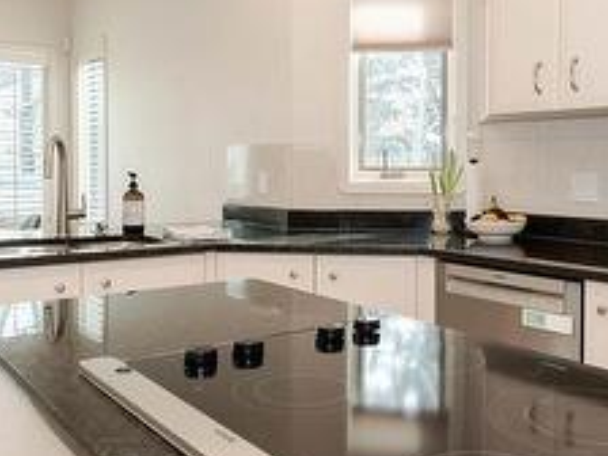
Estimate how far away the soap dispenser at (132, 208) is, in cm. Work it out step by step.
Endpoints: (134, 170), (133, 238)
Real size: about 28.3 cm
Size in the image = sqrt((134 - 133)^2 + (238 - 170)^2) = 68 px
Focal length: about 710 px
Distance = focal length * real size / size in the image = 710 * 28.3 / 68 = 295.5 cm
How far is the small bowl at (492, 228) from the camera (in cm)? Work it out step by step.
Endpoints: (466, 230), (525, 227)
Real size: about 23.7 cm
Size in the image = sqrt((525 - 466)^2 + (230 - 227)^2) = 59 px
Distance = focal length * real size / size in the image = 710 * 23.7 / 59 = 285.2 cm
